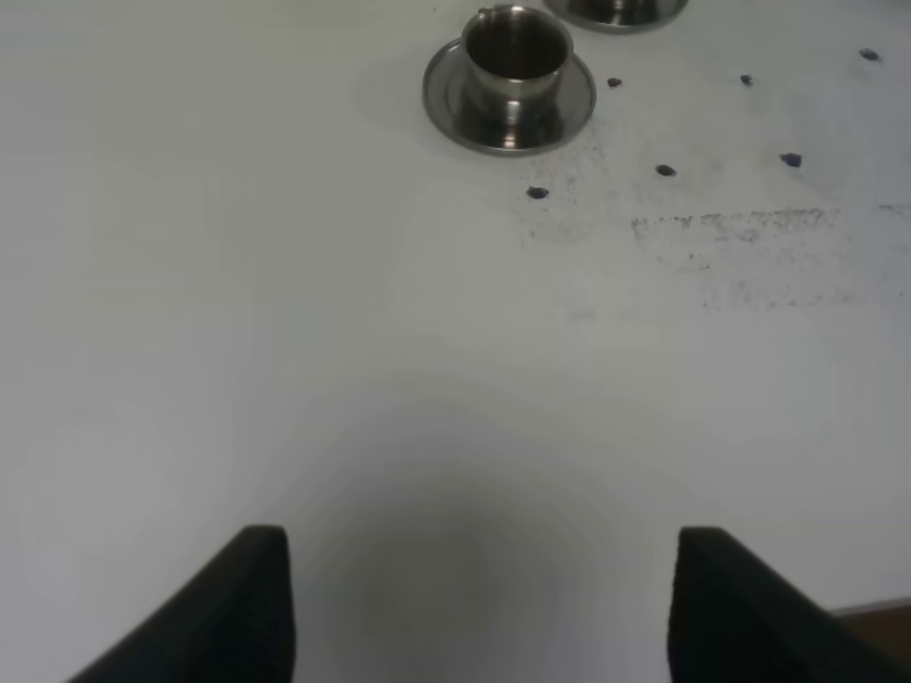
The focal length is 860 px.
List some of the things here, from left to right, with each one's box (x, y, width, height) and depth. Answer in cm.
metal saucer: [423, 38, 173, 119], 46.7 cm
metal cup: [461, 4, 113, 121], 45.6 cm

